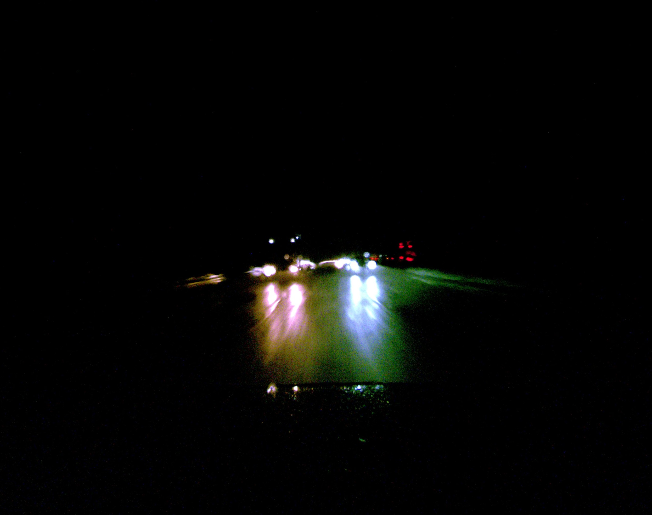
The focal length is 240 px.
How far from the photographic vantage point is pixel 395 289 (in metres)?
12.2

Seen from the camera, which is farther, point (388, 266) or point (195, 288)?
point (388, 266)

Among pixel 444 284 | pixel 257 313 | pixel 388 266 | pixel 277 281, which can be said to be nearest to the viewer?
pixel 257 313

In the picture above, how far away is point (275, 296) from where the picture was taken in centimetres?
1133

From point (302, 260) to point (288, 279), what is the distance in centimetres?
317

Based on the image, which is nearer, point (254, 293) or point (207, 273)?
point (254, 293)

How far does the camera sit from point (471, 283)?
36.0 feet

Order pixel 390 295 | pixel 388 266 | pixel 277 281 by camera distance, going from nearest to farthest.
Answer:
pixel 390 295
pixel 277 281
pixel 388 266

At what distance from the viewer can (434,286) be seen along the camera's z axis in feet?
43.6

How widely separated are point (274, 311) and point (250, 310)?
1007mm

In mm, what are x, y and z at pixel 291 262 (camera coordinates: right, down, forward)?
(-3033, 405, 20615)

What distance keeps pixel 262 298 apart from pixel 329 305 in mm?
3806

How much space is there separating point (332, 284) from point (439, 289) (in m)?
7.00

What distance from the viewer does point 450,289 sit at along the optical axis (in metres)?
12.4

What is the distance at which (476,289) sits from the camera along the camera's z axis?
1049cm

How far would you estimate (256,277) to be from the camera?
23078 mm

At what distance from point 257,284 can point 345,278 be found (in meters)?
7.60

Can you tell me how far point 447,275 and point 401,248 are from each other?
4960 centimetres

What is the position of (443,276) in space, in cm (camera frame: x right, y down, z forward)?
(686, 109, 1390)

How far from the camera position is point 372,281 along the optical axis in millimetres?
17671

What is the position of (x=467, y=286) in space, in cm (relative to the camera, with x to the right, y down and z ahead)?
(671, 138, 1131)

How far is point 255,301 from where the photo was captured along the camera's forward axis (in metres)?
10.2

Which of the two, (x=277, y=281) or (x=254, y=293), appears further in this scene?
(x=277, y=281)
